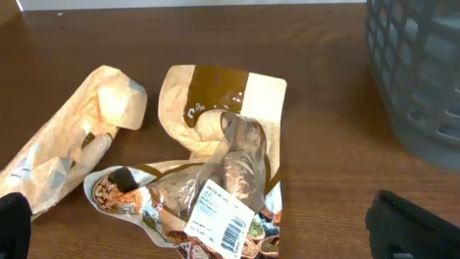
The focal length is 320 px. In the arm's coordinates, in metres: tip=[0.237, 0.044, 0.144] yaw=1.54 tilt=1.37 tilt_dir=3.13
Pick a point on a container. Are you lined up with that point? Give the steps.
Container: at (445, 38)
Spot straight below the gripper: below the picture
Error right in the picture: about 0.161 m
Error up in the picture: about 0.142 m
Picture right, in the arm's axes = (cos(yaw), sin(yaw)) = (cos(1.54), sin(1.54)) = (0.031, 1.000)
Picture up, in the arm's axes = (-sin(yaw), cos(yaw)) = (-1.000, 0.031)
Move = error right * picture right + error up * picture up = 0.161 * (0.031, 1.000) + 0.142 * (-1.000, 0.031) = (-0.137, 0.165) m
Target = tip + move = (0.237, 0.044) + (-0.137, 0.165) = (0.100, 0.209) m
Length of the move = sqrt((-0.137)^2 + 0.165^2) = 0.214 m
Lined up (within 0.02 m)? 0.214 >= 0.02, so no
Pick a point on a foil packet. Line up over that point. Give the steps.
Foil packet: at (210, 206)
Spot straight below the gripper: below the picture
Error right in the picture: about -0.008 m
Error up in the picture: about 0.074 m
Picture right, in the arm's axes = (cos(yaw), sin(yaw)) = (cos(1.54), sin(1.54)) = (0.031, 1.000)
Picture up, in the arm's axes = (-sin(yaw), cos(yaw)) = (-1.000, 0.031)
Move = error right * picture right + error up * picture up = -0.008 * (0.031, 1.000) + 0.074 * (-1.000, 0.031) = (-0.074, -0.006) m
Target = tip + move = (0.237, 0.044) + (-0.074, -0.006) = (0.163, 0.038) m
Length of the move = sqrt((-0.074)^2 + (-0.006)^2) = 0.074 m
Lined up to begin with (within 0.02 m)? 0.074 >= 0.02, so no
